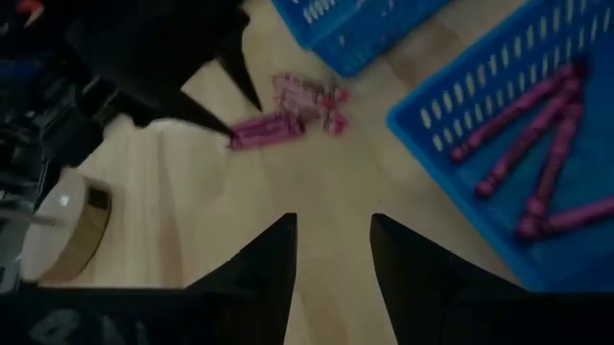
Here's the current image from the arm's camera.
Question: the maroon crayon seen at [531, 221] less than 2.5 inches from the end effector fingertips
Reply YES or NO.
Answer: NO

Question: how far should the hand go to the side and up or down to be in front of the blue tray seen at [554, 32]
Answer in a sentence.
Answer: Pointing the fingers straight at the blue tray seen at [554, 32] calls for a shift of 4.6 inches to the right and 2.8 inches up.

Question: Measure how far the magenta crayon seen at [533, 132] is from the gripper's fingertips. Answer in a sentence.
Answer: From the end effector fingertips to the magenta crayon seen at [533, 132] it is 5.4 inches.

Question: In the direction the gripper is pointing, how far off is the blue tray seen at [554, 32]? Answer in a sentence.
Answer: Ignoring sideways offset, the blue tray seen at [554, 32] is ahead of the fingertips along the tool axis by 3.1 inches.

